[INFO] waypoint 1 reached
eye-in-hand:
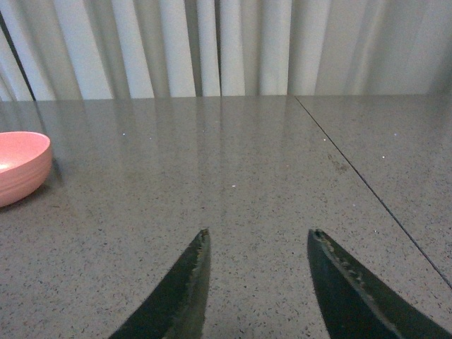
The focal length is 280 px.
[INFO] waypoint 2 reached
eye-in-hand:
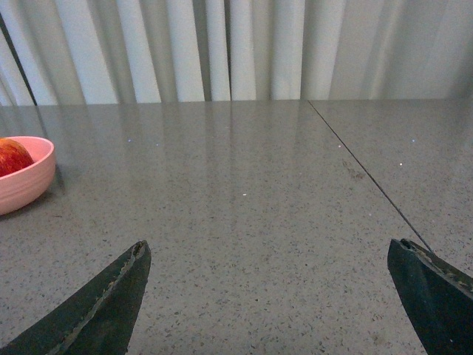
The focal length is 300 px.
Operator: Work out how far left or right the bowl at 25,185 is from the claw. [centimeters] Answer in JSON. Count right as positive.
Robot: {"right_cm": -23.0}
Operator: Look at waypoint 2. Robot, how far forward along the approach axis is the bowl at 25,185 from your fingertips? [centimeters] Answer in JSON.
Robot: {"value_cm": 18.5}
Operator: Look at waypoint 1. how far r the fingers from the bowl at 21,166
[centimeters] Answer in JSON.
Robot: {"value_cm": 30.0}
